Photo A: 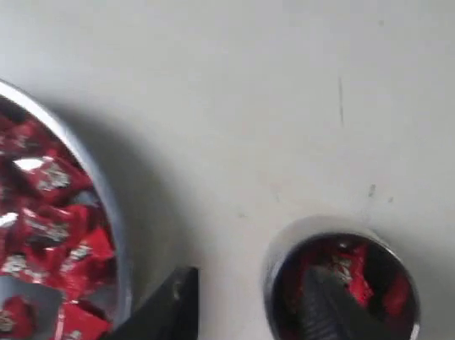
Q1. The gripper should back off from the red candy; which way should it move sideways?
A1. right

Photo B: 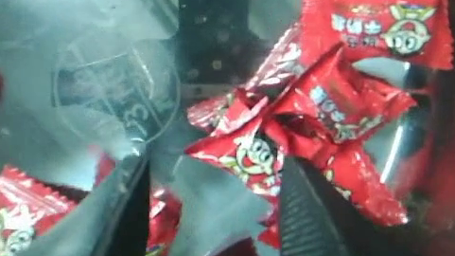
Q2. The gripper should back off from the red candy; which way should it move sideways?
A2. left

